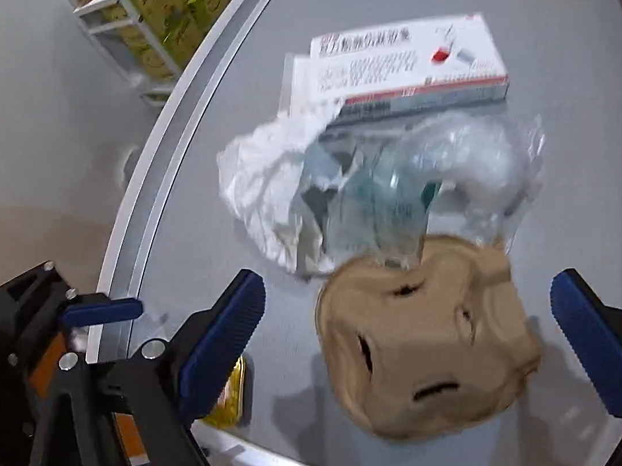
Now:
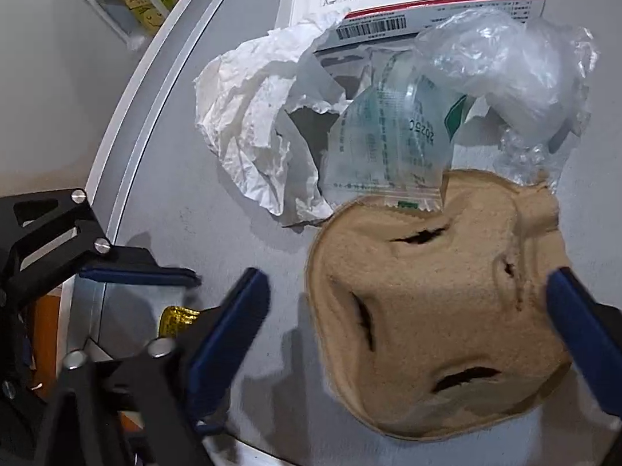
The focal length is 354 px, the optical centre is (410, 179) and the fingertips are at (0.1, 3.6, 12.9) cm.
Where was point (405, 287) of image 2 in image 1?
[392, 326]
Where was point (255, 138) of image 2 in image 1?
[275, 214]
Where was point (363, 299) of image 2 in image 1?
[362, 334]
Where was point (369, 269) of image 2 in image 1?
[365, 312]
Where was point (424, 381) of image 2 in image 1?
[407, 394]
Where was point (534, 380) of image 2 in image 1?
[491, 395]
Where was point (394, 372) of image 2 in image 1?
[385, 388]
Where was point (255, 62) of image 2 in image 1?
[271, 150]
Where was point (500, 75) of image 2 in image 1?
[462, 168]
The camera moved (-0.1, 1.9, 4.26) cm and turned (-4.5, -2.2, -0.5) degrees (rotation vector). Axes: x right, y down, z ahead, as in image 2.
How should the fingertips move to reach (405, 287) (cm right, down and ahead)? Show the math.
In image 1: (392, 326)
Lens distortion: small
Corrected for the turn = (392, 326) rotated by (4.5, 2.2, 0.5) degrees = (405, 294)
Disparity in y = 294 - 287 = 7 px, too small to triangulate
Depth by eye ≈ 12.2 cm
Right of the camera = (x - centre x) × depth / focal length = (405 - 410) × 12.2 / 354 = -0.2 cm
Down from the camera = (y - centre y) × depth / focal length = (287 - 179) × 12.2 / 354 = 3.7 cm
From the fingertips = (right, down, depth) - fingertips = (-0.2, 3.7, 12.2) - (0.1, 3.6, 12.9) = (-0.3, 0.1, -0.7) cm
Is that point where the fingertips would close? yes
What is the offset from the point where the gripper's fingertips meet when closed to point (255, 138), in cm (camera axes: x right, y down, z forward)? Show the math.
In image 1: (275, 214)
Lens distortion: too large to triangulate
Depth by eye ≈ 12.7 cm
Right of the camera ≈ -6.0 cm
Down from the camera ≈ -1.6 cm
From the fingertips = (right, down, depth) - fingertips = (-6.0, -1.6, 12.7) - (0.1, 3.6, 12.9) = (-6.1, -5.2, -0.2) cm
Is that point where the fingertips would close? no
